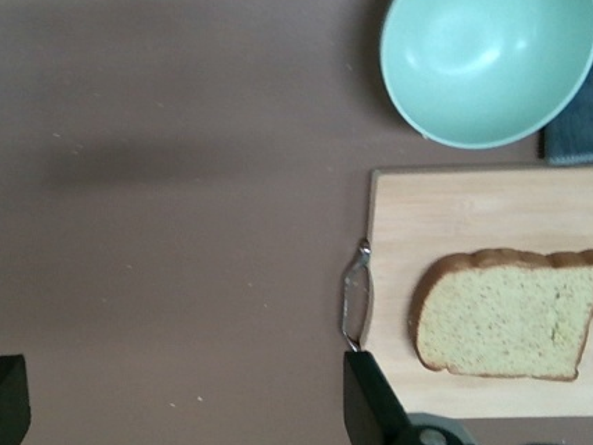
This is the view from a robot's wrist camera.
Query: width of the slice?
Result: 0.143 meters
